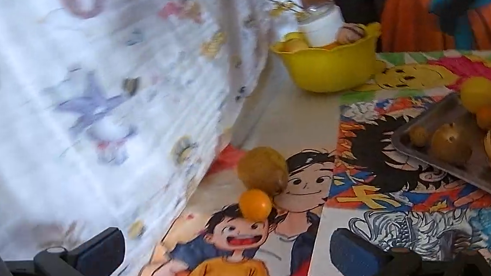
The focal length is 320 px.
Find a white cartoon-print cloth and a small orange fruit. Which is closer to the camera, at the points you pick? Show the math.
White cartoon-print cloth: pixel (50, 46), depth ~ 17.1 cm
Small orange fruit: pixel (256, 204), depth ~ 32.0 cm
Comparison: 17.1 < 32.0
Closer to the camera: white cartoon-print cloth
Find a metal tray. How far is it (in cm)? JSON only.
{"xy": [437, 157], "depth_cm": 29.8}
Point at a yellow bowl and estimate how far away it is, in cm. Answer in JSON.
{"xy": [328, 63], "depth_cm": 50.2}
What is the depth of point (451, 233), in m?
0.224
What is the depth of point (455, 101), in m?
0.393
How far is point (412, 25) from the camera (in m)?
0.765
